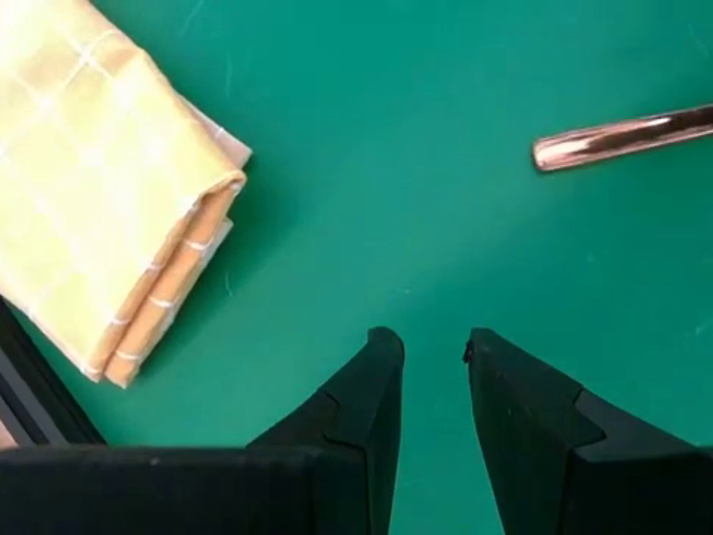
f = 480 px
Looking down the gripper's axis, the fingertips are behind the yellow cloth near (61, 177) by 11.6 centimeters.
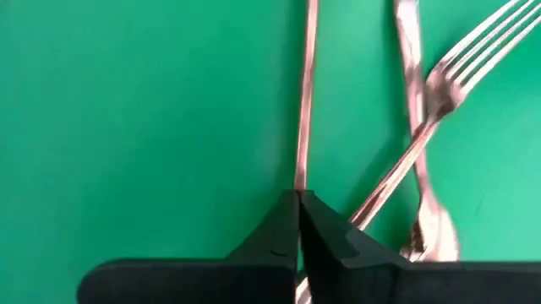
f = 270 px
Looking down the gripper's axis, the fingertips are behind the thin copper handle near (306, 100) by 1.8 centimeters.
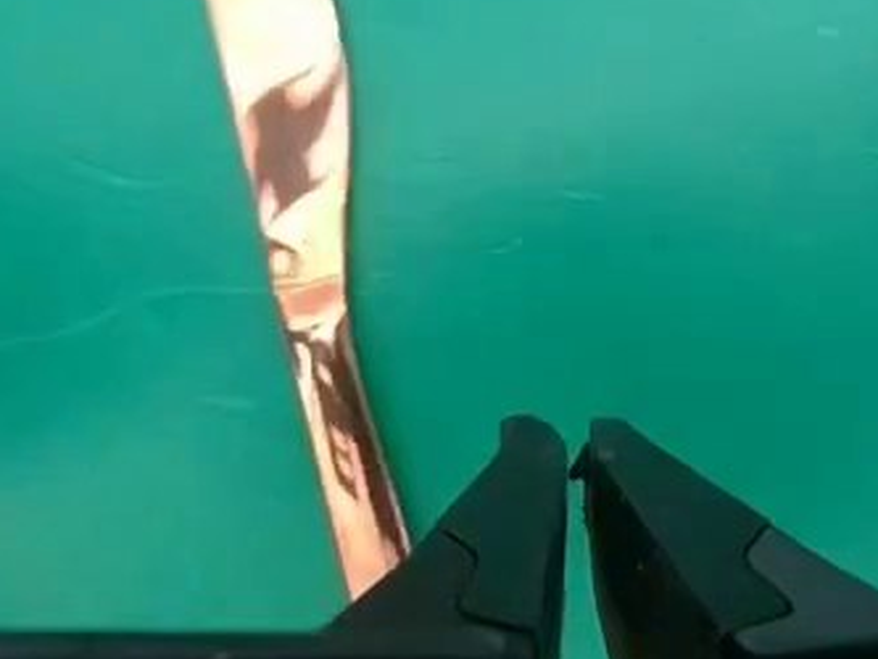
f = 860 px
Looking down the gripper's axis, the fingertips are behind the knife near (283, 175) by 4.3 centimeters.
